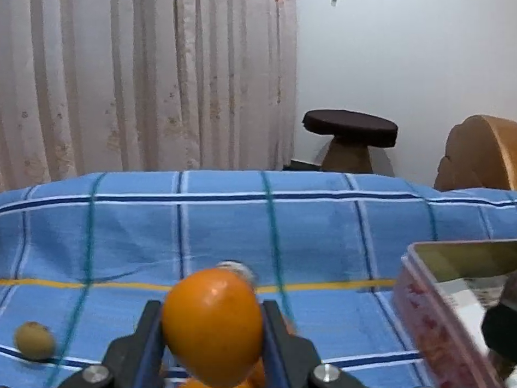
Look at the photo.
Q1. What's the round orange fruit at (213, 319)'s width (inches)? Tell me briefly.
A1. About 1.3 inches, judging by the image.

Q2. What distance is the round orange fruit at (213, 319) from the camera at (inches)? Answer in a sentence.
A2. I'd say 3.8 inches.

Q3. From the round orange fruit at (213, 319), how far is the blue checked cloth at (85, 248) (inches)? Tell me briefly.
A3. Just about 8.1 inches.

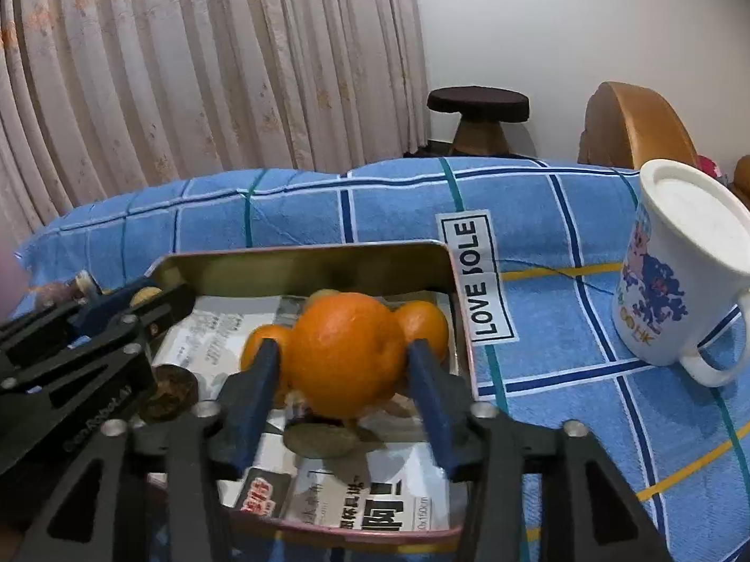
Q4. What's the orange at (345, 360)'s width (inches)? Tell me briefly.
A4. About 1.7 inches, judging by the image.

Q5. What distance is the orange at (345, 360) from the camera at (inches)? Answer in a sentence.
A5. I'd say 3.9 inches.

Q6. From the orange at (345, 360), how far is the stool at (484, 106) (inches)? Tell me briefly.
A6. Just about 69.5 inches.

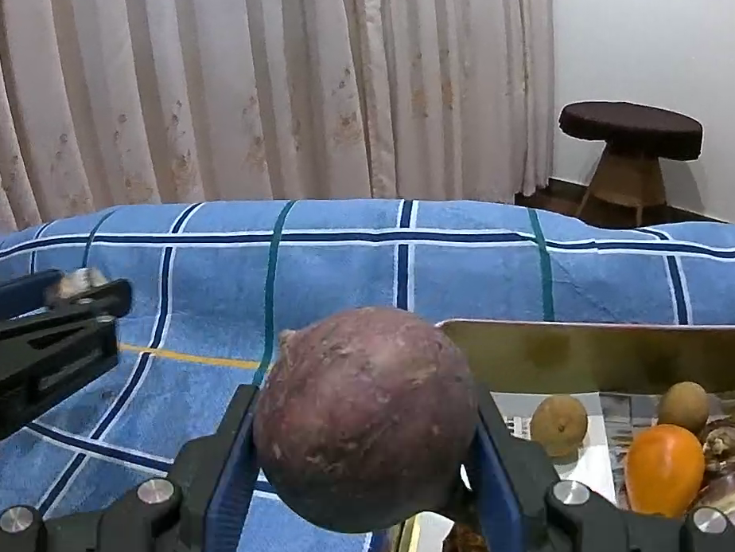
Q7. What's the round purple-brown fruit at (363, 428)'s width (inches)? Tell me briefly.
A7. About 1.6 inches, judging by the image.

Q8. What distance is the round purple-brown fruit at (363, 428) from the camera at (inches)? Answer in a sentence.
A8. I'd say 3.2 inches.

Q9. From the kiwi-like brown fruit at (558, 424), how far is the round purple-brown fruit at (363, 428) (inches)? Tell me briefly.
A9. Just about 5.4 inches.

